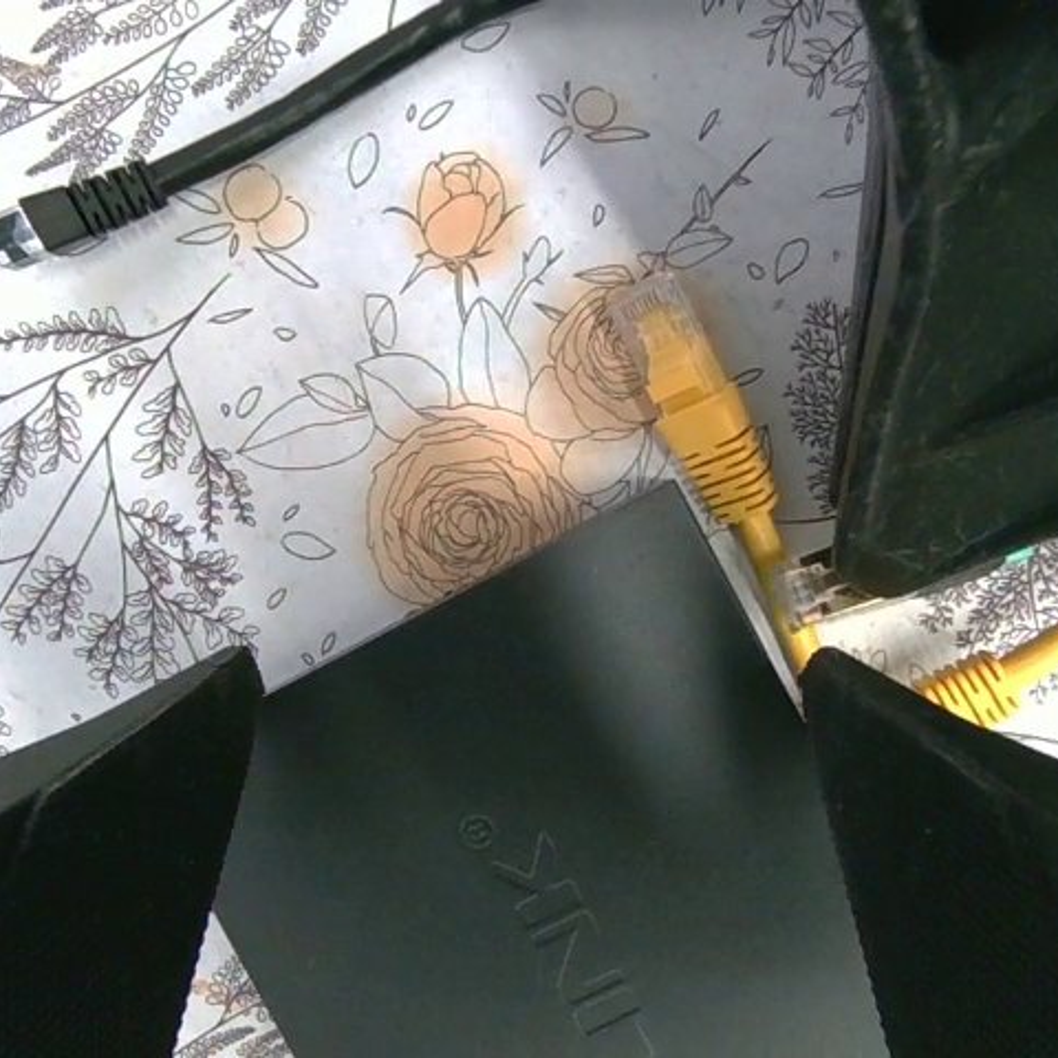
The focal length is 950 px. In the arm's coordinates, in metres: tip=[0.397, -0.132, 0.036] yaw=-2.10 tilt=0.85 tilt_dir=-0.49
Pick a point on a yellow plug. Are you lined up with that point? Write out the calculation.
Yellow plug: pixel (704, 424)
Spot straight below the gripper: (535, 658)
Error right in the picture ~ 0.028 m
Error up in the picture ~ 0.037 m
Picture right, in the arm's axes = (cos(yaw), sin(yaw)) = (cos(-2.10), sin(-2.10)) = (-0.505, -0.863)
Picture up, in the arm's axes = (-sin(yaw), cos(yaw)) = (0.863, -0.505)
Move = error right * picture right + error up * picture up = 0.028 * (-0.505, -0.863) + 0.037 * (0.863, -0.505) = (0.018, -0.043) m
Goal = tip + move = (0.397, -0.132) + (0.018, -0.043) = (0.415, -0.175) m
Length of the move = sqrt(0.018**2 + (-0.043)**2) = 0.047 m
Lined up (within 0.02 m)? 0.047 >= 0.02, so no
